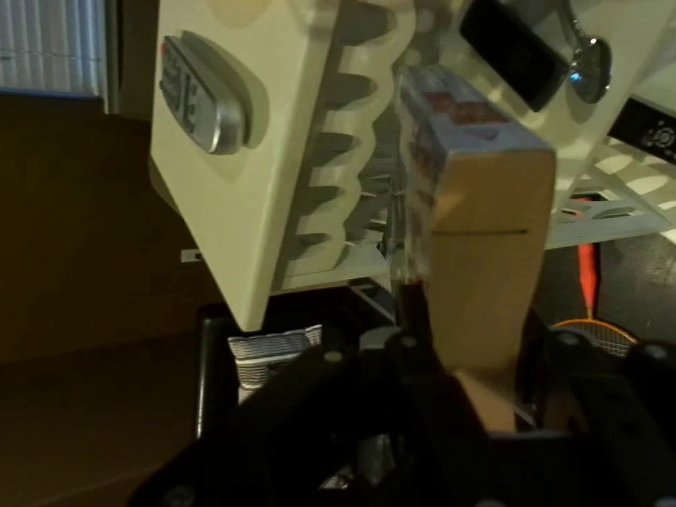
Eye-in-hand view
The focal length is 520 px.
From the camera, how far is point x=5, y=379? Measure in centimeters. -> I'd say 239.1 centimeters.
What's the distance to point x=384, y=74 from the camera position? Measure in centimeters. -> 32.7 centimeters or so.
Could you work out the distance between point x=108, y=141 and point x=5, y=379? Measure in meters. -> Close to 1.153 meters.
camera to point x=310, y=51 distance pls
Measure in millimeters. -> 265 millimeters, roughly.
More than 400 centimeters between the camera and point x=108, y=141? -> no
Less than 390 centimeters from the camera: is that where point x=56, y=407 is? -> yes
